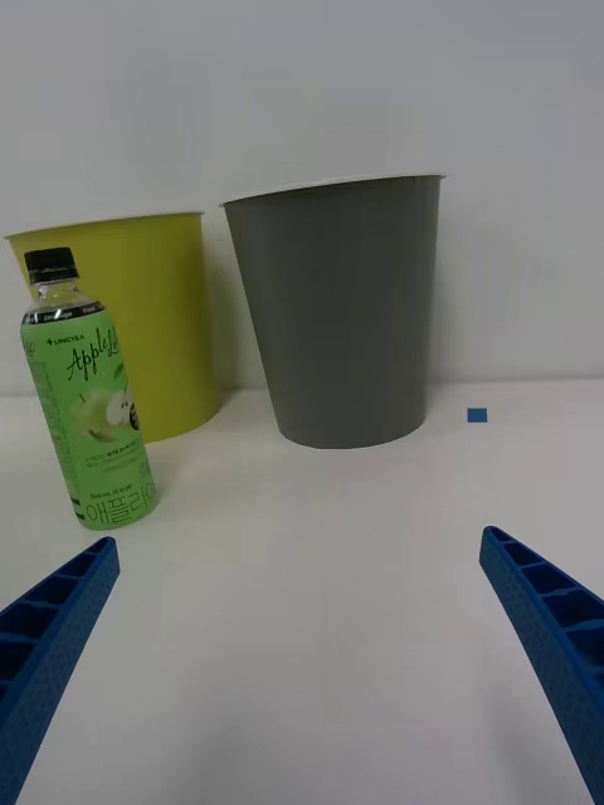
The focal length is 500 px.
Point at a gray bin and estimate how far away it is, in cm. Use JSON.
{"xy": [340, 306], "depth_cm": 41.3}
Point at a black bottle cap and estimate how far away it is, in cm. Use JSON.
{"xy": [43, 264], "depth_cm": 32.5}
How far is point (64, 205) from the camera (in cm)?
63.0
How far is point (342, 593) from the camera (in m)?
0.29
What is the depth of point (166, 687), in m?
0.24
